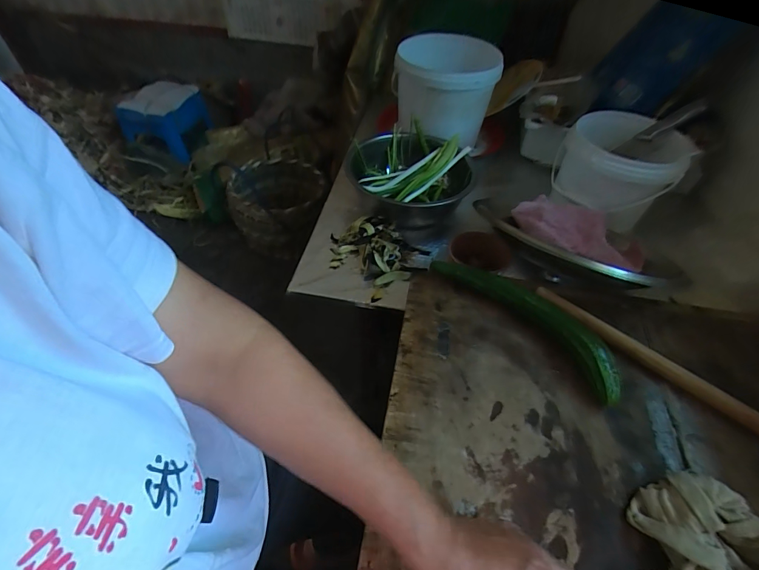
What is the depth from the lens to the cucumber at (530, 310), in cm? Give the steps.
Opposite edges: (434, 260), (616, 403)
Physical size across the view ~ 30.1 cm
Size in pixels = sqrt((616 - 434)**2 + (403 - 260)**2) = 231 px
Focal length ~ 370 px
Depth = focal length * physical size / size in pixels = 370 * 30.1 / 231 = 48.2 cm
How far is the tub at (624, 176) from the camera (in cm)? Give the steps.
Opposite edges: (571, 127), (674, 187)
Physical size across the view ~ 23.3 cm
Size in pixels = sqrt((674 - 571)**2 + (187 - 127)**2) = 119 px
Depth = focal length * physical size / size in pixels = 370 * 23.3 / 119 = 72.4 cm
